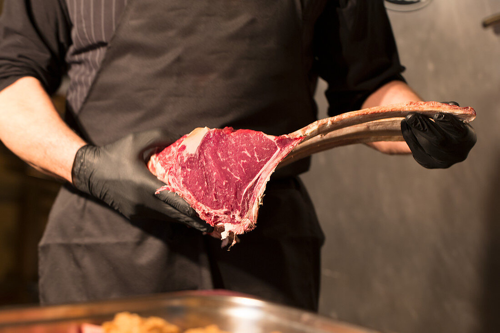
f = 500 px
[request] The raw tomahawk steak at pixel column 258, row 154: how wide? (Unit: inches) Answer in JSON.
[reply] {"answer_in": 5}
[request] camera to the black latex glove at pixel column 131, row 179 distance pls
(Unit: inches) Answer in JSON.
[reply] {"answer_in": 29}
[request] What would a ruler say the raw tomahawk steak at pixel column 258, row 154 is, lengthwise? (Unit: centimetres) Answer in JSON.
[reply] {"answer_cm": 44}
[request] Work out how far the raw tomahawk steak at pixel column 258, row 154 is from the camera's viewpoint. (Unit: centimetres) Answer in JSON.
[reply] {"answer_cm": 68}
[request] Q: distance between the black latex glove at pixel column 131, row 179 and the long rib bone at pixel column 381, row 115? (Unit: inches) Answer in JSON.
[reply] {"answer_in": 14}
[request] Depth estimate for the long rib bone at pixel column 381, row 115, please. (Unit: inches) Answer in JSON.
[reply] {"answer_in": 26}
